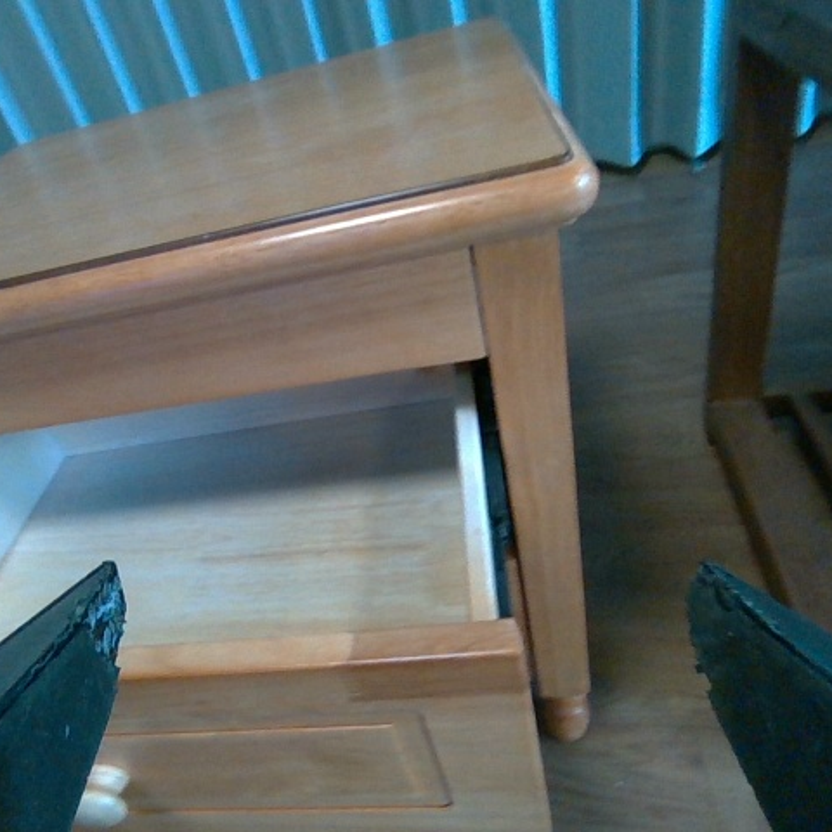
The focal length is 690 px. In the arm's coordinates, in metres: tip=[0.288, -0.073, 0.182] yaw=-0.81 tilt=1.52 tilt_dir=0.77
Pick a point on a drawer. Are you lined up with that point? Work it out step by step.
Drawer: at (304, 656)
Where the gripper would land if lowered vertically: below the image
Error right in the image: about -0.051 m
Error up in the image: about 0.083 m
Image right, in the arm's axes = (cos(yaw), sin(yaw)) = (cos(-0.81), sin(-0.81)) = (0.689, -0.724)
Image up, in the arm's axes = (-sin(yaw), cos(yaw)) = (0.724, 0.689)
Move = error right * image right + error up * image up = -0.051 * (0.689, -0.724) + 0.083 * (0.724, 0.689) = (0.025, 0.094) m
Target = tip + move = (0.288, -0.073) + (0.025, 0.094) = (0.313, 0.021) m
Length of the move = sqrt(0.025^2 + 0.094^2) = 0.097 m
Lined up (within 0.02 m)? 0.097 >= 0.02, so no
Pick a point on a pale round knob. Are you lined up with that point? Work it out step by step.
Pale round knob: at (103, 803)
Where the gripper would land if lowered vertically: below the image
Error right in the image: about -0.157 m
Error up in the image: about 0.079 m
Image right, in the arm's axes = (cos(yaw), sin(yaw)) = (cos(-0.81), sin(-0.81)) = (0.689, -0.724)
Image up, in the arm's axes = (-sin(yaw), cos(yaw)) = (0.724, 0.689)
Move = error right * image right + error up * image up = -0.157 * (0.689, -0.724) + 0.079 * (0.724, 0.689) = (-0.051, 0.168) m
Target = tip + move = (0.288, -0.073) + (-0.051, 0.168) = (0.237, 0.095) m
Length of the move = sqrt((-0.051)^2 + 0.168^2) = 0.176 m
Lined up (within 0.02 m)? 0.176 >= 0.02, so no
